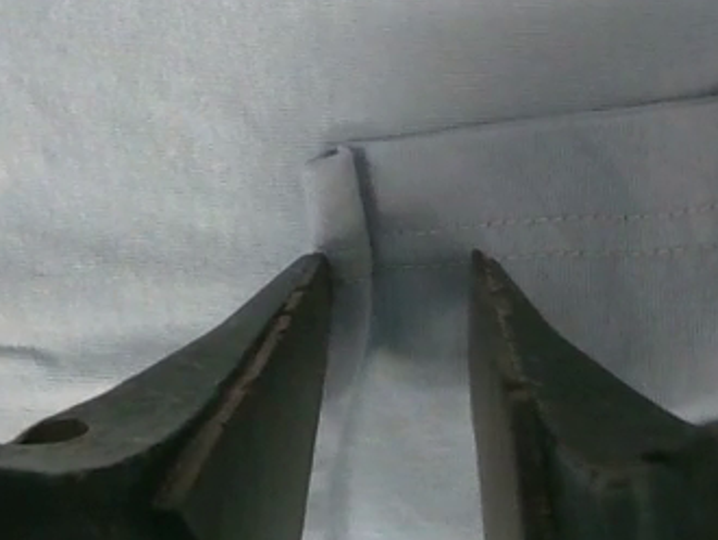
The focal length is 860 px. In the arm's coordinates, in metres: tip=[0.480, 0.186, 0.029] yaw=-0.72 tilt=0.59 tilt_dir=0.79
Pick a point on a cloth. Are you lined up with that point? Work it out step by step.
Cloth: at (706, 25)
Going straight down, the gripper lands at: (396, 265)
Offset right in the picture ≈ 0.054 m
Offset up in the picture ≈ 0.042 m
Picture right, in the arm's axes = (cos(yaw), sin(yaw)) = (cos(-0.72), sin(-0.72)) = (0.752, -0.659)
Picture up, in the arm's axes = (-sin(yaw), cos(yaw)) = (0.659, 0.752)
Move = offset right × picture right + offset up × picture up = 0.054 × (0.752, -0.659) + 0.042 × (0.659, 0.752) = (0.068, -0.004) m
New position = tip + move = (0.480, 0.186) + (0.068, -0.004) = (0.548, 0.182) m
Length of the move = √(0.068² + (-0.004)²) = 0.068 m
Lined up (within 0.02 m)? 0.068 ≥ 0.02, so no
